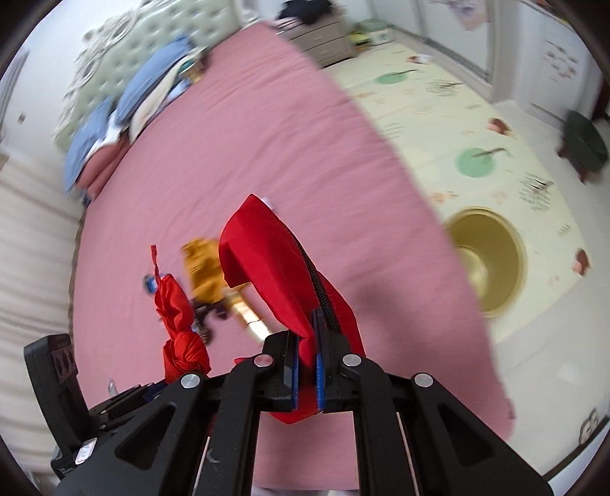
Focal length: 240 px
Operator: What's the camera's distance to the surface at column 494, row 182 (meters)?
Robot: 0.688
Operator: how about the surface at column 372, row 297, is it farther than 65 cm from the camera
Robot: No.
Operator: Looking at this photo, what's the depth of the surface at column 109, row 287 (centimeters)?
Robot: 67.1
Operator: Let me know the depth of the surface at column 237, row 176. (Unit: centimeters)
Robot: 48.2
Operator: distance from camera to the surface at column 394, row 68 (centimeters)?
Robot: 103.0
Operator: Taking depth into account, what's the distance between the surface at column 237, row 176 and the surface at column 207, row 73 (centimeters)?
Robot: 95.8
